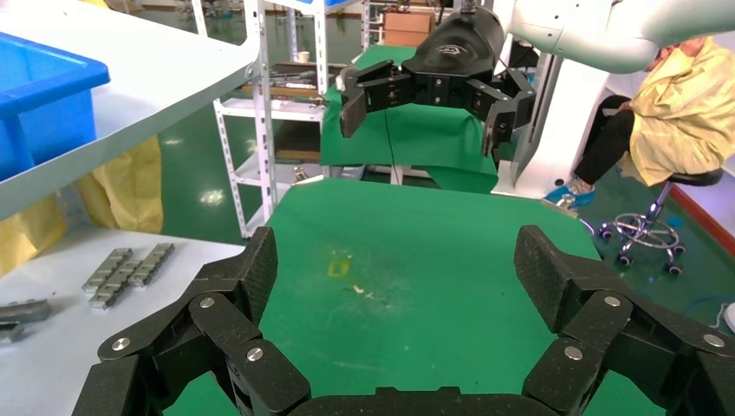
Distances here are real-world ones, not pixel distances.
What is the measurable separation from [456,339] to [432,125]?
0.891 metres

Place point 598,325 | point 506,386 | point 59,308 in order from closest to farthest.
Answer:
1. point 598,325
2. point 506,386
3. point 59,308

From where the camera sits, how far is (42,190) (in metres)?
0.263

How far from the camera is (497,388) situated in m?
0.428

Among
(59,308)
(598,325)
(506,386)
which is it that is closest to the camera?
(598,325)

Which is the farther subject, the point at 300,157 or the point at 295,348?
the point at 300,157

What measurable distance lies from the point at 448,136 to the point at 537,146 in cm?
66.8

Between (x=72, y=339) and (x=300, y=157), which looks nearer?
(x=72, y=339)

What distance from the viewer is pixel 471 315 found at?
0.519 m

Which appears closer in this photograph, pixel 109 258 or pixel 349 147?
pixel 109 258

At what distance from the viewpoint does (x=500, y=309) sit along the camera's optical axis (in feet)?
1.736

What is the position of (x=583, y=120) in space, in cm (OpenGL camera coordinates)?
(92.2, 39.7, -160.5)

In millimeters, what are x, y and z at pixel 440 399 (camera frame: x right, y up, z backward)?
(14, -36, -72)

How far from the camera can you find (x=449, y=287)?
1.842ft

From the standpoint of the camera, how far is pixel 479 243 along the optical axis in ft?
2.151

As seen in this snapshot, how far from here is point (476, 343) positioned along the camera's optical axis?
479mm

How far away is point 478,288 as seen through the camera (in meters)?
0.562

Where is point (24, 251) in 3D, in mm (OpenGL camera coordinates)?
(-663, -75, -721)

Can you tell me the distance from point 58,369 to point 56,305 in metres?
0.147

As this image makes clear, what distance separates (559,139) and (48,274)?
1.790m

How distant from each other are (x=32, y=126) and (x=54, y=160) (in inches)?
1.09

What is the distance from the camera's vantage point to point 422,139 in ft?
4.182

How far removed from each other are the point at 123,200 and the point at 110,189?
3.3cm
